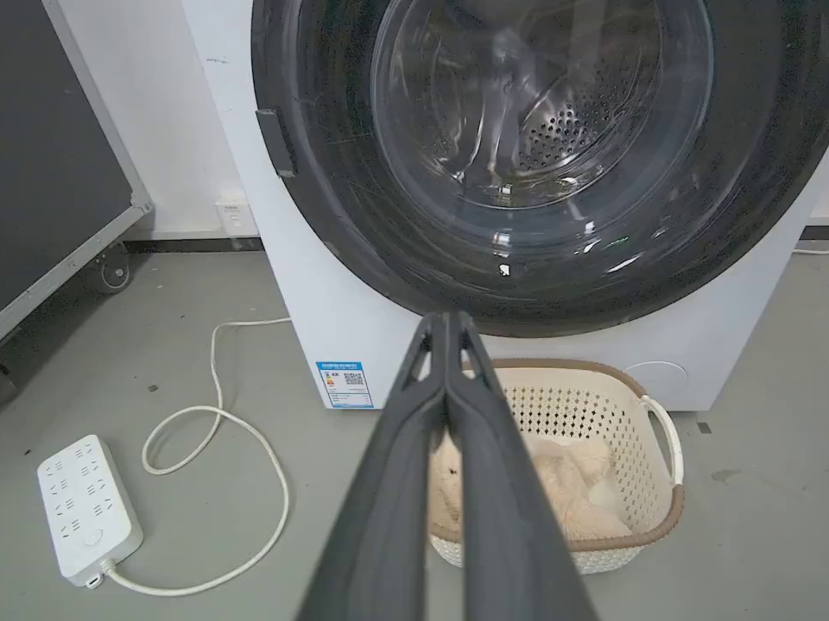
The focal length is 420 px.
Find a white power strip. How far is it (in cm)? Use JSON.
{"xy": [91, 514], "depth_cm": 58.2}
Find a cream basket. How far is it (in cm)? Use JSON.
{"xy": [578, 399], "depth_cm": 60.2}
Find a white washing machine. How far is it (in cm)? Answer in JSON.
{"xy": [535, 162], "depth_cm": 47.2}
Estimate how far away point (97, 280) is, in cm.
103.3
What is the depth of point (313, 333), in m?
0.584
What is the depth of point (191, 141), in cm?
100.5
